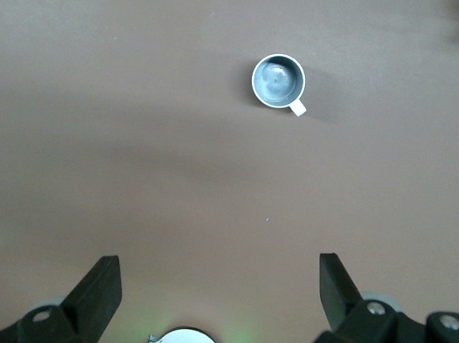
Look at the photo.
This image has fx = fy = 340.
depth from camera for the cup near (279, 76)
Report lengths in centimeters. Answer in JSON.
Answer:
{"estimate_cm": 61.7}
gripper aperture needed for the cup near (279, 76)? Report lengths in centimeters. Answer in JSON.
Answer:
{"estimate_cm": 9.2}
